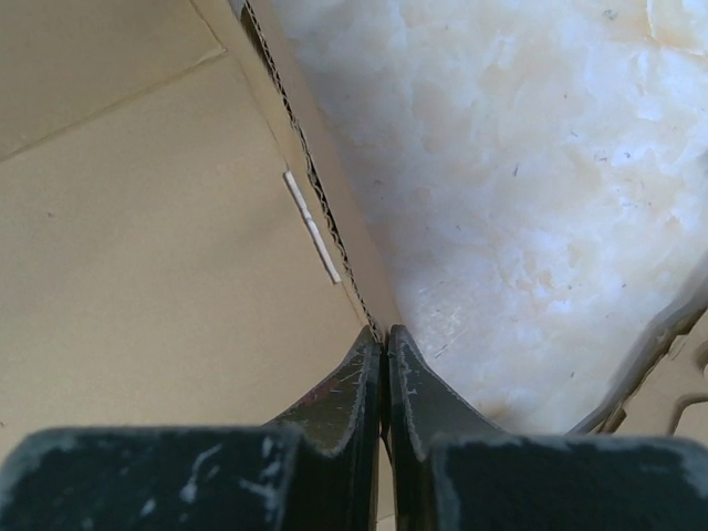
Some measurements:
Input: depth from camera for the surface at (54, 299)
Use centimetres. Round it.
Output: around 25 cm
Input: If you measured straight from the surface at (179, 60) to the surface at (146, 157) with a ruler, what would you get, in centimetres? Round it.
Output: around 5 cm
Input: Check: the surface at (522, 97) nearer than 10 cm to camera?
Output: no
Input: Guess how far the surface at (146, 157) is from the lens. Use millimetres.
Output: around 238 mm
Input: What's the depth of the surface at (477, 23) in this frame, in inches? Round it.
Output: around 9 in
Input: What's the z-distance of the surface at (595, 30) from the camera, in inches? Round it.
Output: around 9 in
